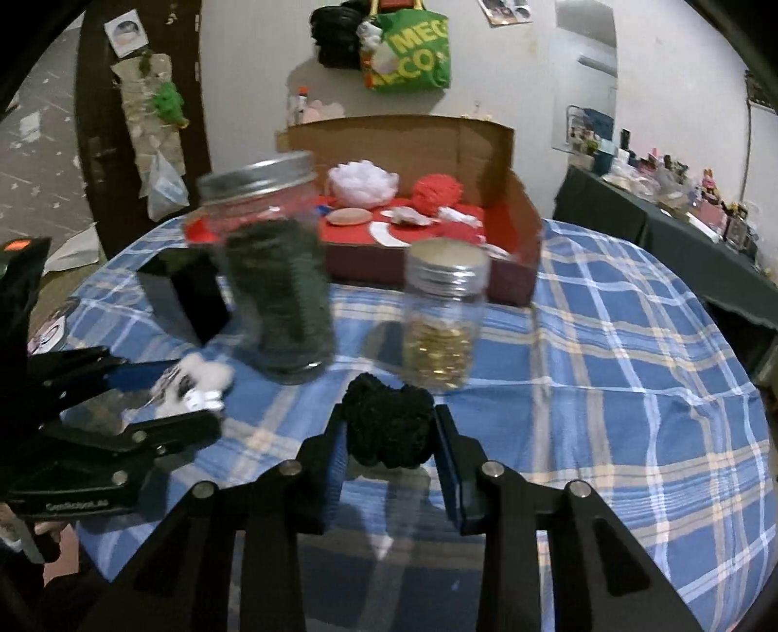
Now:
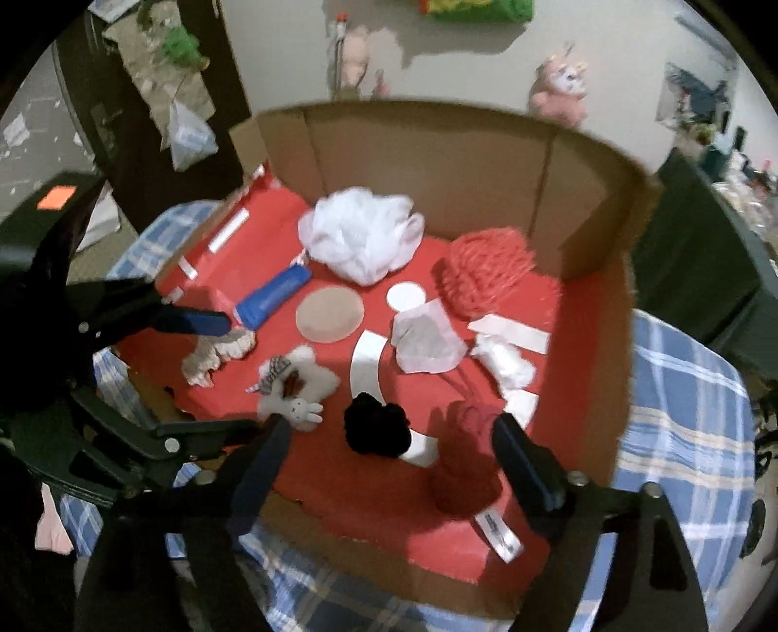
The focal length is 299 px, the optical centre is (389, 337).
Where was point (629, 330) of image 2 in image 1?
[514, 178]
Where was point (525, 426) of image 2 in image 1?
[482, 243]
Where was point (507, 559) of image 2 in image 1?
[504, 260]
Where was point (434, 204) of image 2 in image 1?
[401, 174]
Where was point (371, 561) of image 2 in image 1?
hidden
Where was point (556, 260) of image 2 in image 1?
[476, 195]
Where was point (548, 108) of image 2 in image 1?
hidden
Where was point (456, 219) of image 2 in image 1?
[414, 181]
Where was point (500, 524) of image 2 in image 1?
[488, 247]
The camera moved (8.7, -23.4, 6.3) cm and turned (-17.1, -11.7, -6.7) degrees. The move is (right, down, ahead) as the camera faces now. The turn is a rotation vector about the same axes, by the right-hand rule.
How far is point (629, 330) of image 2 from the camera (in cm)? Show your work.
Match in image 1: (514, 178)
Lens distortion: too large to triangulate
Estimated depth ≈ 12.6 cm
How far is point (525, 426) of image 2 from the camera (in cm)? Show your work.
Match in image 1: (482, 243)
Lens distortion: too large to triangulate
Estimated depth ≈ 18.1 cm
